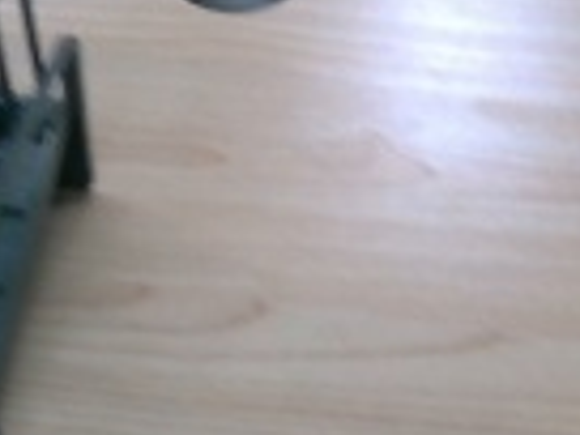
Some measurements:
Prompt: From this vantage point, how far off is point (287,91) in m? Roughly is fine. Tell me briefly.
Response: About 0.33 meters.

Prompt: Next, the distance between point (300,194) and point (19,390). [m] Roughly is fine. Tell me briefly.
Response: Around 0.11 meters.

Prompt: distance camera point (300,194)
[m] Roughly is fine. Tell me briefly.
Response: Estimated at 0.29 meters.

